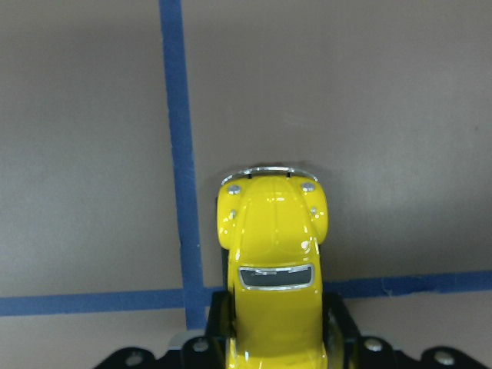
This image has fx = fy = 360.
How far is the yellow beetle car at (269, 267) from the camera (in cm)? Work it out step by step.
Real span ≈ 3.8 cm
Opposite edges: (227, 267), (320, 267)
Span in the image = 320 - 227 = 93 px
Distance = focal length × real span / span in the image = 360 × 3.8 / 93 = 14.7 cm
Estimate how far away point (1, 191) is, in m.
0.17
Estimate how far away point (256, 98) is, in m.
0.17
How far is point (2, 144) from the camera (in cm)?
16.7
